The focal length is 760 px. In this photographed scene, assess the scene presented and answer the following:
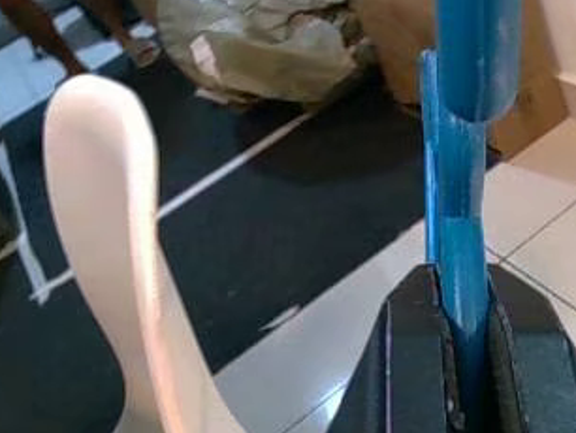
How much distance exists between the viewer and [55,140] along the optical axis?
0.575 meters

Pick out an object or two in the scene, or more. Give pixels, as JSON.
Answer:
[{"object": "blue hanger", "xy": [464, 27]}]

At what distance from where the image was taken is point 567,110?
53.89 inches

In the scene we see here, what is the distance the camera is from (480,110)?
84 millimetres

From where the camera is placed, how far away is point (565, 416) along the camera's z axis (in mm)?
73

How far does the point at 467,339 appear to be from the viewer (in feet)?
0.271

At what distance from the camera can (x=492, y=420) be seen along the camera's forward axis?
7.7cm
